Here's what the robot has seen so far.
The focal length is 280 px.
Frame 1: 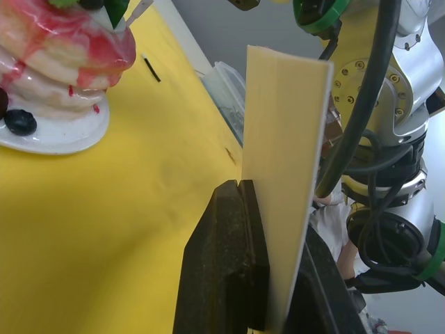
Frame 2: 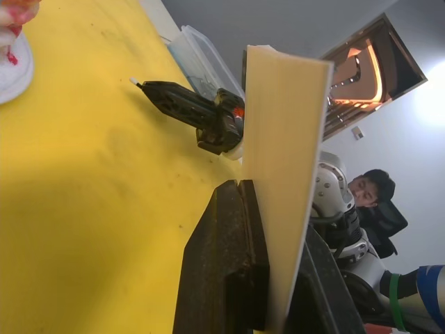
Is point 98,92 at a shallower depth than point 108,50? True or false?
true
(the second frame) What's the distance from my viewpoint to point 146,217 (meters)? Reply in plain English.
0.191 metres from the camera.
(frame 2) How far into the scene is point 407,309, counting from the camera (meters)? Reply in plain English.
Point 407,309 sits about 0.276 metres away.
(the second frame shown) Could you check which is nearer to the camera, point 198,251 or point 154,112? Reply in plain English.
It looks like point 198,251 is nearer.
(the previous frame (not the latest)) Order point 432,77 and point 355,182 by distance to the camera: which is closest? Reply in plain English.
The closer one is point 432,77.
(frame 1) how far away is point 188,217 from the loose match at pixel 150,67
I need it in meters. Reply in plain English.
It's about 0.203 metres.
